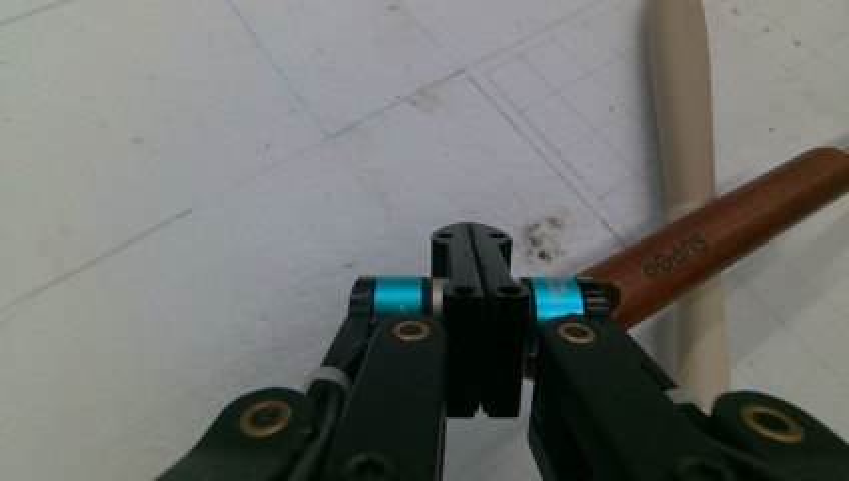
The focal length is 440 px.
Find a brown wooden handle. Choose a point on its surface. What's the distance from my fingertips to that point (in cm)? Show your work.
Where the fingertips would meet: at (461, 269), depth ≈ 11.4 cm
Brown wooden handle: at (703, 243), depth ≈ 12.6 cm
Forward = object depth - fingertip depth = 12.6 - 11.4 = 1.2 cm
Right of the fingertips ≈ 7.2 cm
Down from the fingertips ≈ -0.7 cm
Distance = √(forward² + right² + down²) = √(1.2² + 7.2² + (-0.7)²) = 7.3 cm
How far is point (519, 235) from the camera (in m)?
0.16
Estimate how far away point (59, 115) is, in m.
0.17
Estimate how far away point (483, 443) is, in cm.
12.9
